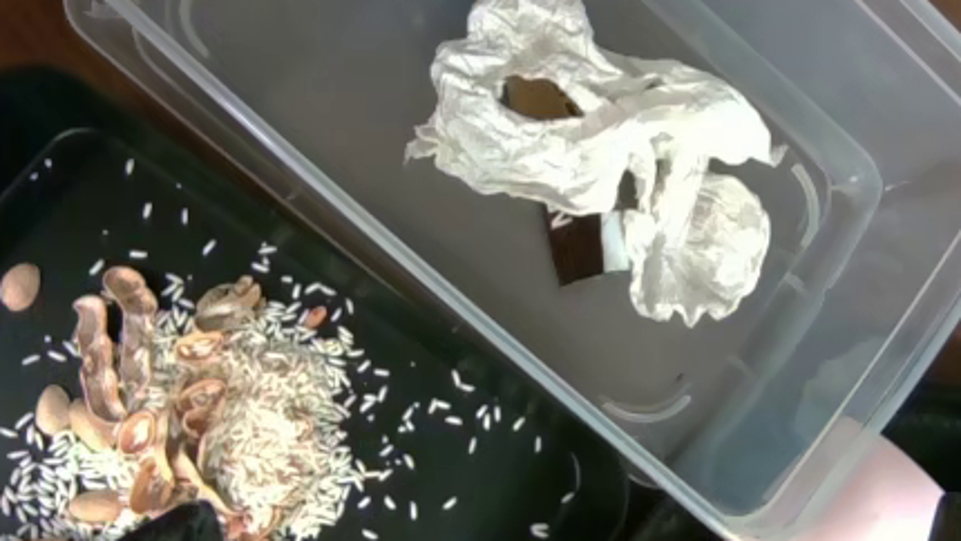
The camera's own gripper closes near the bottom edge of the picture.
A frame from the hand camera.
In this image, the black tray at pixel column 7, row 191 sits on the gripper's left.
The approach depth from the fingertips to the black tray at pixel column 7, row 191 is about 19 centimeters.
